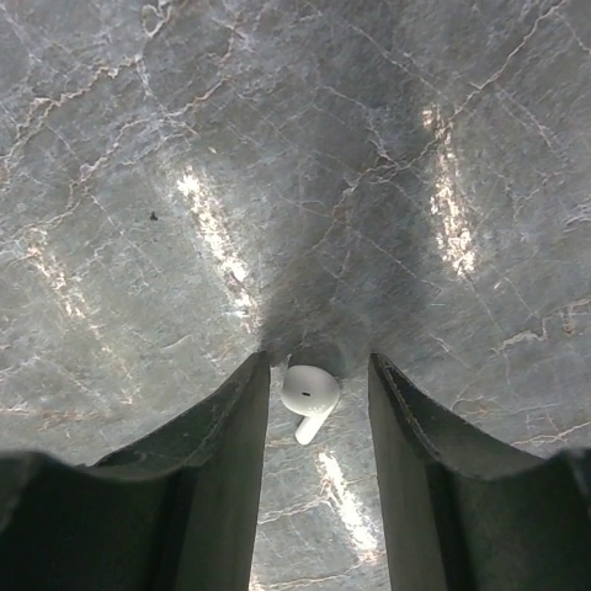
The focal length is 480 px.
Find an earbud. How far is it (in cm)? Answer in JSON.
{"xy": [309, 394], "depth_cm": 15.0}
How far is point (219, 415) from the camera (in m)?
0.09
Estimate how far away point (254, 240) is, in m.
0.14
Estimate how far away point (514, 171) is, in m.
0.12
